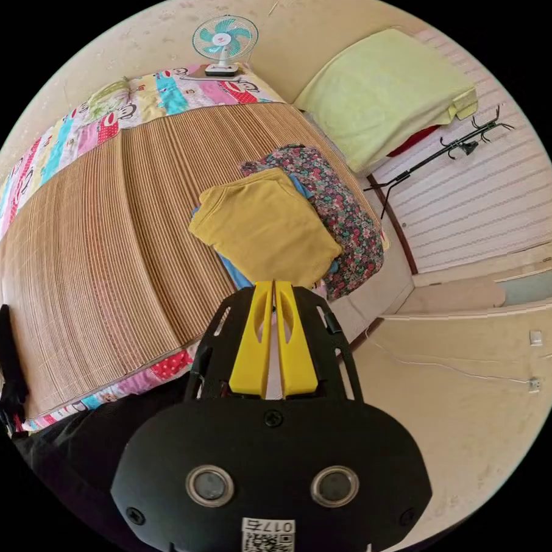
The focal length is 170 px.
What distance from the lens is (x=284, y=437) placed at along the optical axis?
3.6 centimetres

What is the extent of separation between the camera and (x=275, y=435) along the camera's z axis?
0.036 metres

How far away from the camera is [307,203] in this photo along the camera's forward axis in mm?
267

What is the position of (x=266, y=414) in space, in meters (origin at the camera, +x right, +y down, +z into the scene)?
(-0.003, 0.043, 0.043)

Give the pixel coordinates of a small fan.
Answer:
(224, 40)

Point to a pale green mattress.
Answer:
[382, 92]

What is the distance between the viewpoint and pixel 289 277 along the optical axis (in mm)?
264

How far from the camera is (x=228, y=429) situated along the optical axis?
37 millimetres

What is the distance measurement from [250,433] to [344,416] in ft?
0.099

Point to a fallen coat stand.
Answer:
(449, 150)

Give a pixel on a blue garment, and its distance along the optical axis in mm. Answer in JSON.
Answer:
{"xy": [233, 271], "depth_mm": 257}

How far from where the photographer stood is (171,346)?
24.6cm

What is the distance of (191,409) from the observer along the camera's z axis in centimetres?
4.1

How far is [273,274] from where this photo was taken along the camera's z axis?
0.255m

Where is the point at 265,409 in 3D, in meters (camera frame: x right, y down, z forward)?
(-0.003, 0.042, 0.044)

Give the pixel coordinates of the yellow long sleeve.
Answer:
[266, 225]
